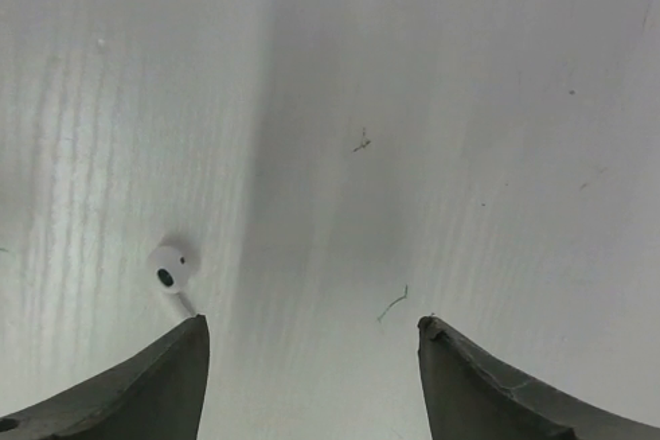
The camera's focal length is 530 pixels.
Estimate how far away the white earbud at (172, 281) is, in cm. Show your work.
Physical size ≈ 1.2 cm
Endpoints: (158, 287), (190, 275)
Size in the image = sqrt((190 - 158)^2 + (287 - 275)^2) = 34 px
Depth = focal length * physical size / size in the image = 530 * 1.2 / 34 = 18.7 cm
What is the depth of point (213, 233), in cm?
17.5
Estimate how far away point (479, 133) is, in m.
0.174
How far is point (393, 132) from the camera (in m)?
0.170
